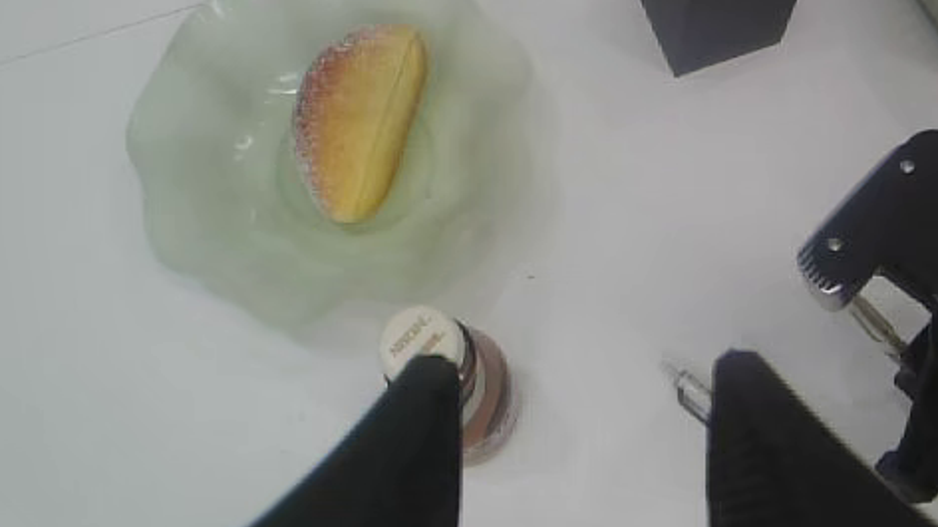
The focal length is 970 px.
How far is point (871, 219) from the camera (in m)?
0.38
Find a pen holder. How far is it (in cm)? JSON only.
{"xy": [710, 18], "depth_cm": 54.0}
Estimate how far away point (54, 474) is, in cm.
51.4
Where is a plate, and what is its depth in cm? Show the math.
Position in the image: (233, 217)
Edges: (139, 175), (523, 96)
Span in the image = √((523 - 139)² + (175 - 96)²) = 392 px
Actual span ≈ 20.7 cm
Distance from the camera = focal length × actual span / span in the image = 970 × 20.7 / 392 = 51.2 cm
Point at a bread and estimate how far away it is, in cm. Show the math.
Position in the image: (360, 90)
Edges: (321, 210), (382, 27)
Span in the image = √((382 - 321)² + (210 - 27)²) = 193 px
Actual span ≈ 10.7 cm
Distance from the camera = focal length × actual span / span in the image = 970 × 10.7 / 193 = 53.8 cm
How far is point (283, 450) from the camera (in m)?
0.52
